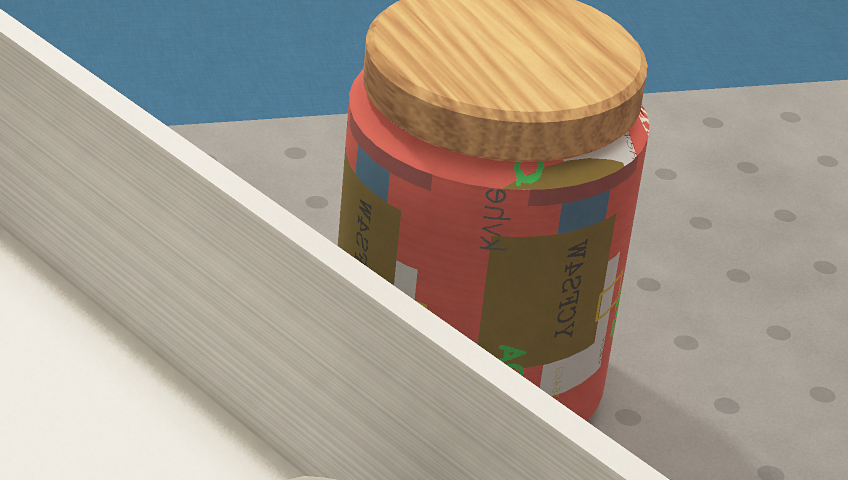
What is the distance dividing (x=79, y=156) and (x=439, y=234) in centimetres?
12.5

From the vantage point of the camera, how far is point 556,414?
460mm

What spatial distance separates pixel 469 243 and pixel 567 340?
46 millimetres

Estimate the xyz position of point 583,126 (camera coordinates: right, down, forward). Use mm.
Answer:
(41, -29, 504)

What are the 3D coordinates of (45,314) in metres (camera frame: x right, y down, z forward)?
(-0.114, 0.022, 0.595)

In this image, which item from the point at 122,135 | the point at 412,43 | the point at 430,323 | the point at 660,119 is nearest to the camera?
the point at 430,323

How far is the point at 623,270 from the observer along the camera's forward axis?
55.3 cm

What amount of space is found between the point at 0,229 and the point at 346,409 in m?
0.168

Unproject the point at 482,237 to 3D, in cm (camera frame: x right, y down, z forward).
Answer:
(1.5, -0.1, 51.3)

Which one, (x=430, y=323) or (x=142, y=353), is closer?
(x=430, y=323)

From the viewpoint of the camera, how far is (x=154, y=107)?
212.6 centimetres

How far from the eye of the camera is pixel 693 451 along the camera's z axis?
1.878 ft

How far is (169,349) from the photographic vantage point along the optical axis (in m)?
0.576

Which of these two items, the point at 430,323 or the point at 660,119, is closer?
the point at 430,323

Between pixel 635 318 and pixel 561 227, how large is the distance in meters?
0.118

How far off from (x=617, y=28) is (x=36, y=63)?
0.562ft

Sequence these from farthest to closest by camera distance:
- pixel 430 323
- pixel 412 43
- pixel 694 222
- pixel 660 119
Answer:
pixel 660 119 > pixel 694 222 > pixel 412 43 > pixel 430 323

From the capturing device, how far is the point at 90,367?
57.5cm

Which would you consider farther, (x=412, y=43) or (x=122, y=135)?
(x=122, y=135)

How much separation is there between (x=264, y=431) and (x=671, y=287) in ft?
0.520

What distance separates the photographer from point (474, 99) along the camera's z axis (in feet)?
1.643

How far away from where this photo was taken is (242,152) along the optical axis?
68.8 cm

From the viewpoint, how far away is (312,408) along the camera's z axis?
530 millimetres
